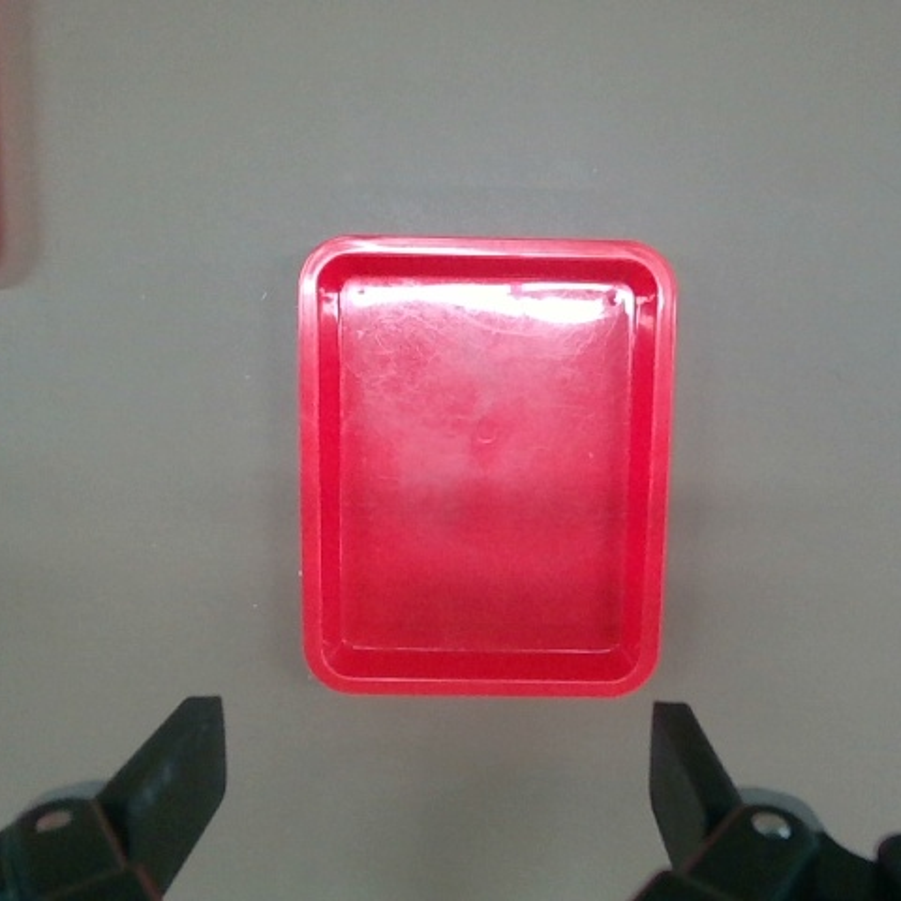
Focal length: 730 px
**Question:** What's the camera depth reading for the tray seen at 485,380 (cm)? Roughly is fine. Number only.
**Answer:** 54

**Question:** How wide does the tray seen at 485,380 measure (cm)? Roughly is fine. Number only.
**Answer:** 26

